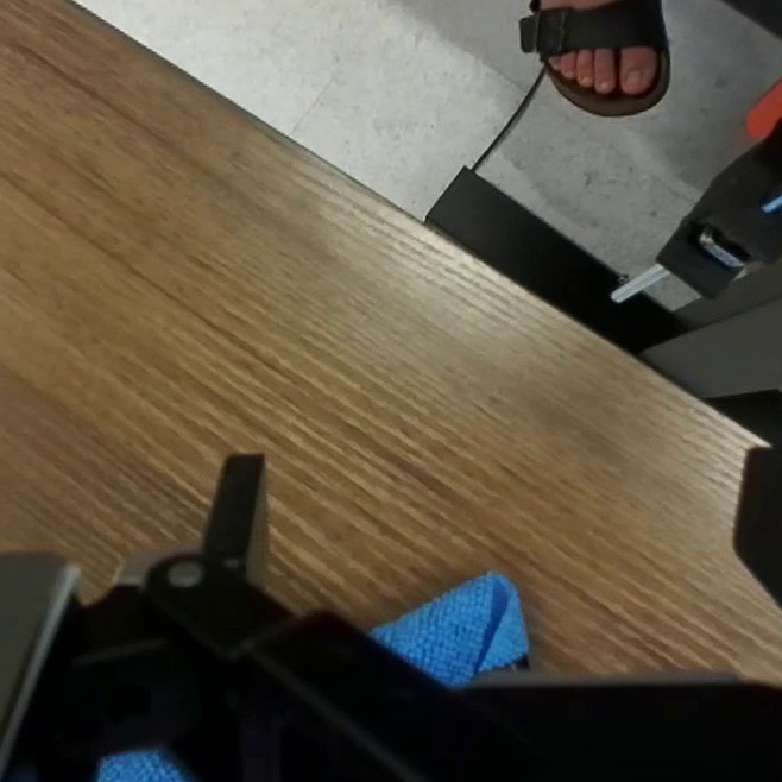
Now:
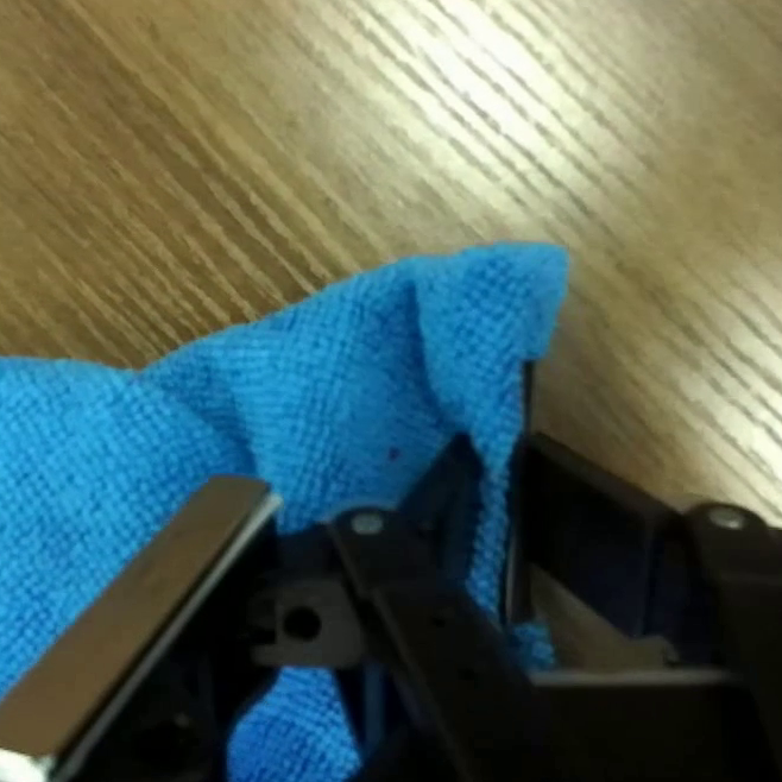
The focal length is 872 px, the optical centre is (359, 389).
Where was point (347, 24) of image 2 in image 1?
[363, 476]
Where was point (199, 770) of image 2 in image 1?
on the gripper
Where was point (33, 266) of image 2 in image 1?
hidden
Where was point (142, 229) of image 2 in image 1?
hidden
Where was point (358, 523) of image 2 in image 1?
on the gripper
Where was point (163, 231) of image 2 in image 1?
hidden
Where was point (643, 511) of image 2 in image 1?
on the gripper
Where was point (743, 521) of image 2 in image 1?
on the gripper
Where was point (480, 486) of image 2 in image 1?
on the gripper
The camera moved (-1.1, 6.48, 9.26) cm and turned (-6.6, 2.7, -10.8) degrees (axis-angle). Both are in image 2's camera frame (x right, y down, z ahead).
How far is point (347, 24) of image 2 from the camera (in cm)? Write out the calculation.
Same point in image 1: (363, 476)
Lens distortion: small
Without the rotation = (363, 476) rotated by (6.6, -2.7, 10.8) degrees = (315, 371)
Disparity in y = 371 - 24 = 347 px
Pixels from centre = 371 - 389 = -18 px
Depth = (focal length * move down - pixels from centre * move ahead) / disparity = (872 * 6.48 - (-18) * 9.26) / 347 = (5650.56 - (-166.68)) / 347 = 5817.24 / 347 = 16.8 cm
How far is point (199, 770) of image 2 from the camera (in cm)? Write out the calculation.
Same point in image 1: it moves with the camera, so can't triangulate
Depth by eye: about 8.4 cm
